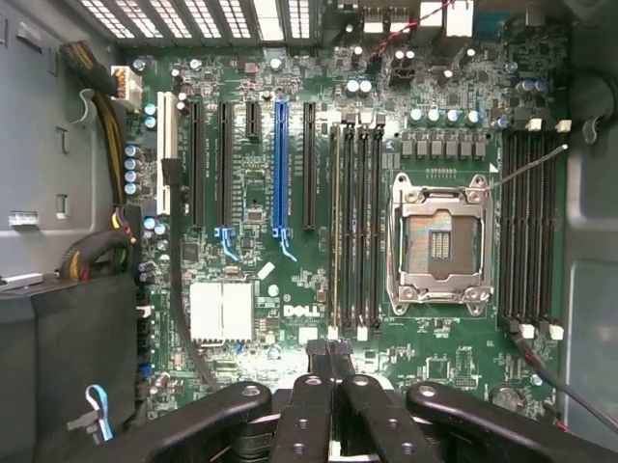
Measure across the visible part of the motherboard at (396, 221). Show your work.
Real size ~ 30.2 cm
Endpoints: (143, 221), (560, 221)
Apparent size = 560 - 143 = 417 px
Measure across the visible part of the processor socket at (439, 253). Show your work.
Real size ~ 8.3 cm
Endpoints: (439, 302), (440, 187)
Apparent size = sqrt((440 - 439)**2 + (302 - 187)**2) = 115 px
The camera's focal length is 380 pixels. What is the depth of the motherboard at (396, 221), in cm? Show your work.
Depth = focal length * real size / apparent size = 380 * 30.2 / 417 = 27.5 cm
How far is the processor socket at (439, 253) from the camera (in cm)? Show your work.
Depth = focal length * real size / apparent size = 380 * 8.3 / 115 = 27.4 cm
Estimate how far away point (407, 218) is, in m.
0.273
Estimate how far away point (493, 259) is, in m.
0.276
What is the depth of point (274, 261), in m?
0.278
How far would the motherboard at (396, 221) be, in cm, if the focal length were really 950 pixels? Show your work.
Depth = focal length * real size / apparent size = 950 * 30.2 / 417 = 68.8 cm
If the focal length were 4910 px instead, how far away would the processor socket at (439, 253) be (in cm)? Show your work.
Depth = focal length * real size / apparent size = 4910 * 8.3 / 115 = 354.4 cm
